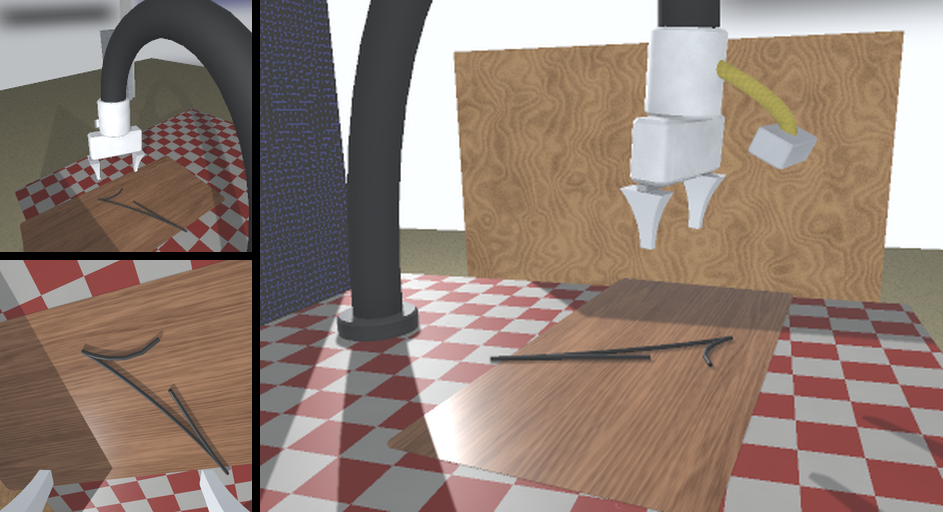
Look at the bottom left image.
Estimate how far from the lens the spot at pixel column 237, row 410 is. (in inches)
Maybe 9.0 inches.
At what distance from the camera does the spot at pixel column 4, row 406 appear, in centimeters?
About 25.4 centimeters from the camera.
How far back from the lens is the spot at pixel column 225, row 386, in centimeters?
Around 21.6 centimeters.
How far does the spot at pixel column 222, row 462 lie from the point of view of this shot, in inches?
It's about 10.6 inches away.
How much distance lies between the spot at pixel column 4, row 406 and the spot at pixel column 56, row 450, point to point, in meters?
It's about 0.091 meters.
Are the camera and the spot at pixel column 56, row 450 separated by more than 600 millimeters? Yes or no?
no
